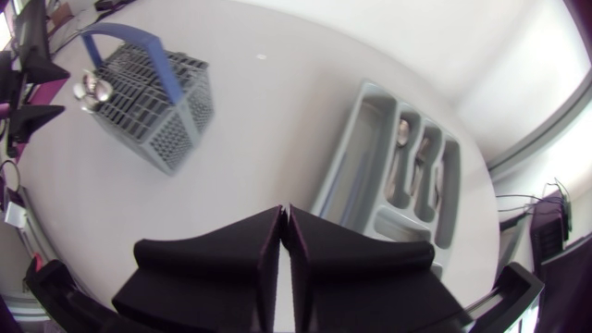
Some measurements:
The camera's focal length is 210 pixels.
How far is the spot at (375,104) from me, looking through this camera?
It's roughly 42.2 cm from the lens.
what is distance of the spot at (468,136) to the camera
Approximately 48.8 cm.
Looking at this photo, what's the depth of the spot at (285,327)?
23.1 cm, roughly.
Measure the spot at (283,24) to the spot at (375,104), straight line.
Just about 36.9 cm.
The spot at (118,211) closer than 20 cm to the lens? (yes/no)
No.
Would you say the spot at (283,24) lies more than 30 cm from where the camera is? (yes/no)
Yes.
